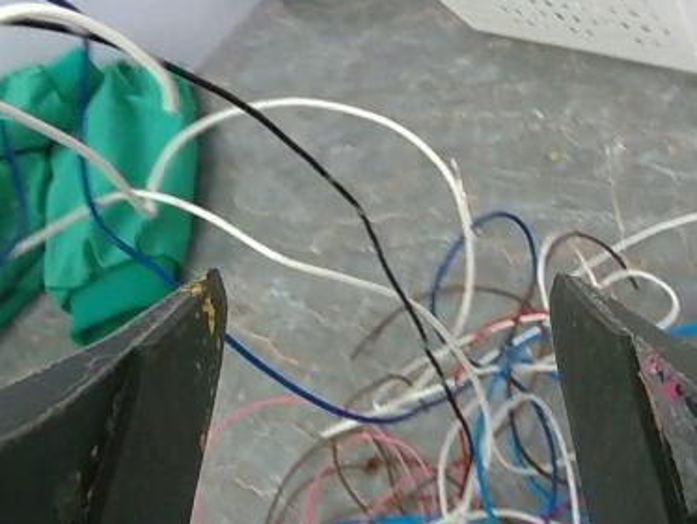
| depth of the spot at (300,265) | 45.0 centimetres |
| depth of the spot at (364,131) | 49.1 centimetres |
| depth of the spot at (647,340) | 10.4 centimetres |
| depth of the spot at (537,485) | 30.0 centimetres |
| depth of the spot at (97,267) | 49.5 centimetres |
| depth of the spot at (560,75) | 41.9 centimetres |
